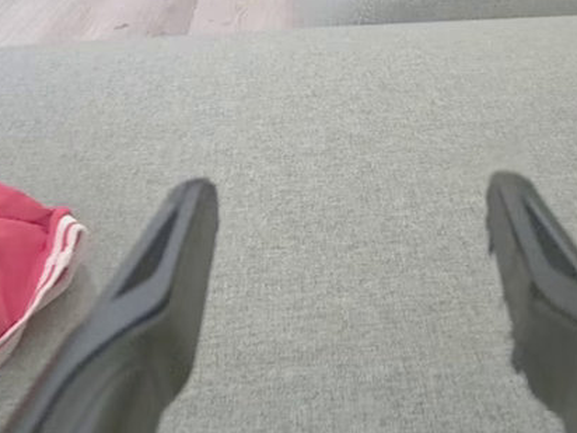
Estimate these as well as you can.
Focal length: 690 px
1. What distance separates the spot at x=308, y=265 from the camera? [centimeters] Format: JSON
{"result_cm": 27.6}
2. Which is the closer of the two, the spot at x=448, y=373 or the spot at x=94, y=261? Format: JSON
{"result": "spot at x=448, y=373"}
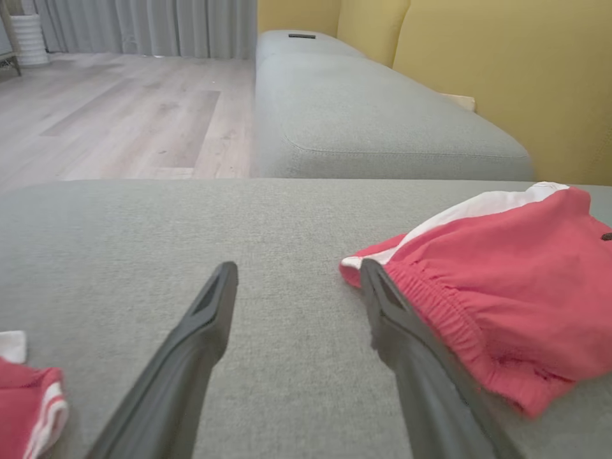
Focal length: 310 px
3. What distance separates the spot at x=199, y=140 from the camera? [centimeters] Format: JSON
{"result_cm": 144.0}
4. Which is the closer of the two, the spot at x=285, y=330 or the spot at x=326, y=269? Format: JSON
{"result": "spot at x=285, y=330"}
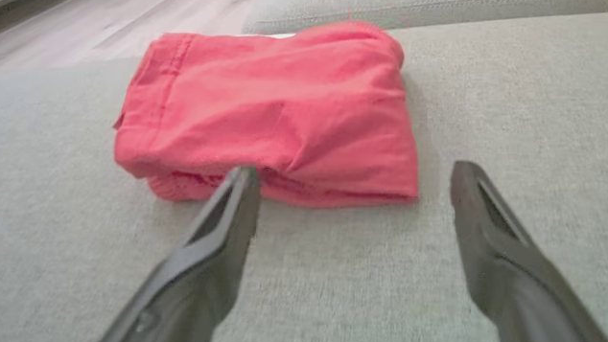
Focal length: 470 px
5. What distance separates the spot at x=488, y=11 from the camera? [centimeters] Format: JSON
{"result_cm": 61.8}
6. Which is the closer of the two, the spot at x=208, y=5 or the spot at x=75, y=293? Format: JSON
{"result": "spot at x=75, y=293"}
